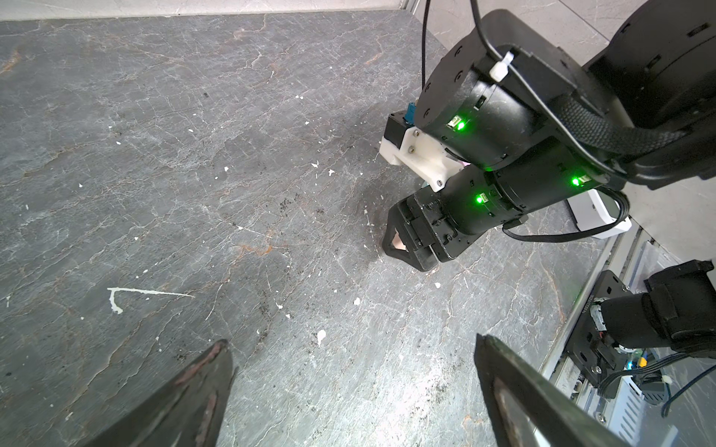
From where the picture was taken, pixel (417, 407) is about 25.3 centimeters away.
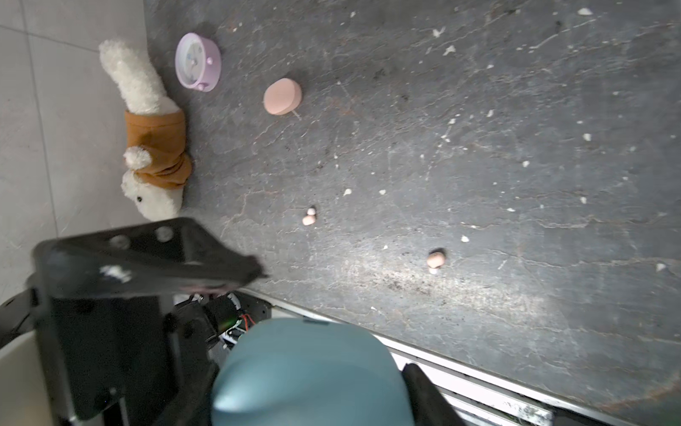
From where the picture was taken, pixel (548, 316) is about 33.7 centimeters away.
